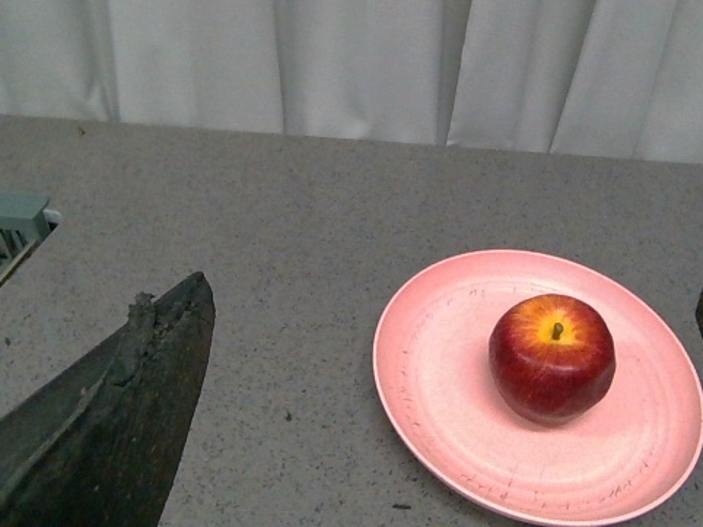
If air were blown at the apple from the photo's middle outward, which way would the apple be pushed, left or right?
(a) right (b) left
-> (a)
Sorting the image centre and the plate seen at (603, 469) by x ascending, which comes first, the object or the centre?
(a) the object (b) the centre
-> (b)
